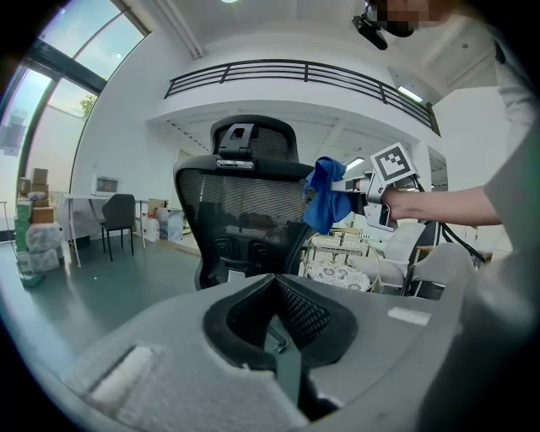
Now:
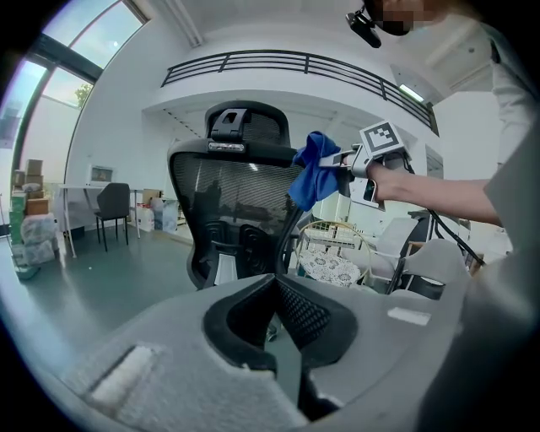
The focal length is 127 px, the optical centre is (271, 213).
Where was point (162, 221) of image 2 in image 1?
[167, 231]
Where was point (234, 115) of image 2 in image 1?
[242, 130]
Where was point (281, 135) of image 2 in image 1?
[289, 149]
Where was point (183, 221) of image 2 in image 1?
[188, 231]
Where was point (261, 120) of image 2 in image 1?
[269, 134]
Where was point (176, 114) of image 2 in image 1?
[180, 125]
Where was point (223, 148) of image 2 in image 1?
[231, 166]
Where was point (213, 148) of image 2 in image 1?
[221, 165]
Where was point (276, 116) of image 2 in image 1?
[283, 130]
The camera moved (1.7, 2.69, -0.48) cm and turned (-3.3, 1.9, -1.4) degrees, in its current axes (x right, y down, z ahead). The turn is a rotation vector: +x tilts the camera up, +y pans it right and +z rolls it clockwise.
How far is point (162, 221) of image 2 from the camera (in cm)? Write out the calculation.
In image 1: (167, 231)
Lens distortion: too large to triangulate
Depth ≈ 235.1 cm
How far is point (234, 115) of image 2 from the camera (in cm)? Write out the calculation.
In image 1: (242, 130)
Lens distortion: too large to triangulate
Depth ≈ 27.9 cm
